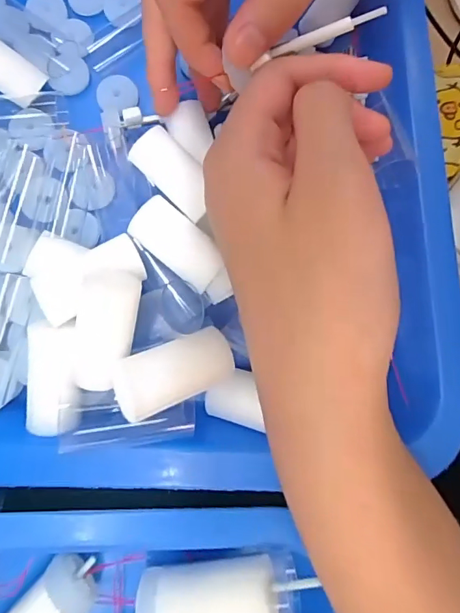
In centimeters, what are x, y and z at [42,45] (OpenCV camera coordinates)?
(-9.7, -13.5, 19.8)

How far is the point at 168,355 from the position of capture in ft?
0.560

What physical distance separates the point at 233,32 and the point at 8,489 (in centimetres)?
18.1

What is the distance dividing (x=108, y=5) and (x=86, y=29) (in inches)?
0.77

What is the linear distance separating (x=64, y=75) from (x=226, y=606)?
9.03 inches

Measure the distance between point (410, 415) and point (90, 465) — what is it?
0.124 m

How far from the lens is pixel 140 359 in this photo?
16.8cm

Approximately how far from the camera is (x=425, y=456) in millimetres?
189

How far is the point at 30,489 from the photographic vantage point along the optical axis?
0.181 m

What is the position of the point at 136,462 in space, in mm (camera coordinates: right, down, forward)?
(-35, 51, 185)

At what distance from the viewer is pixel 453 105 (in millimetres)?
376

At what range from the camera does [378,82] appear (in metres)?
0.146

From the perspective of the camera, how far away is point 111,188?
8.09 inches

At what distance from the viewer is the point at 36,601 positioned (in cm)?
19.5

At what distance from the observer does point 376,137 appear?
149 mm

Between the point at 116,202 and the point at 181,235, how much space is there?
0.159ft

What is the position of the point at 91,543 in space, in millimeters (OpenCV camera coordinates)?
(-49, 75, 181)
